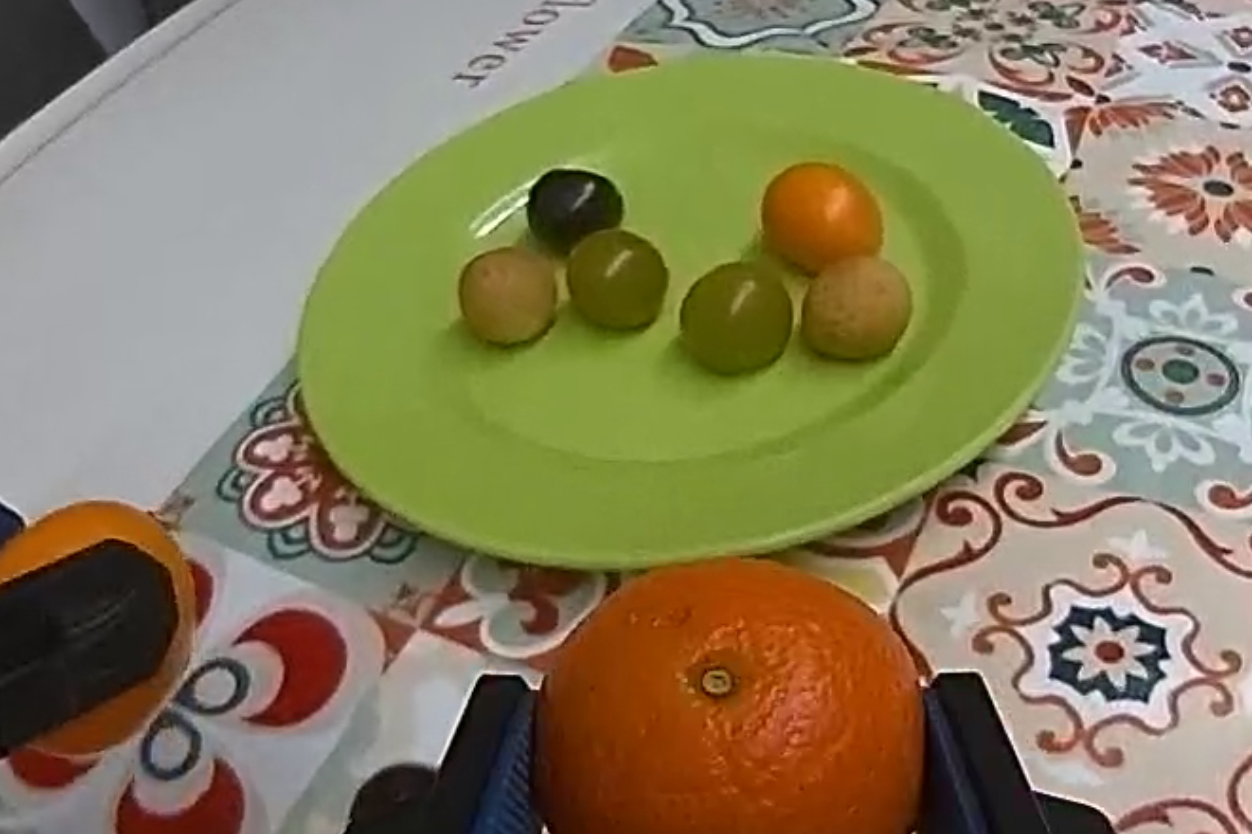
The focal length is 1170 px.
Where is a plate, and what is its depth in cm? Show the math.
Position in the image: (578, 448)
Endpoints: (299, 359), (1080, 259)
Size in the image = sqrt((1080 - 299)**2 + (359 - 259)**2) = 787 px
Real size ~ 21.3 cm
Depth = focal length * real size / size in the image = 1170 * 21.3 / 787 = 31.7 cm
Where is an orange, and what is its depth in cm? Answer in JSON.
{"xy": [726, 747], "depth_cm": 10.0}
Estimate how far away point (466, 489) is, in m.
0.269
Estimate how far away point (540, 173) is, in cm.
37.5
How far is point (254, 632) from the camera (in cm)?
26.6
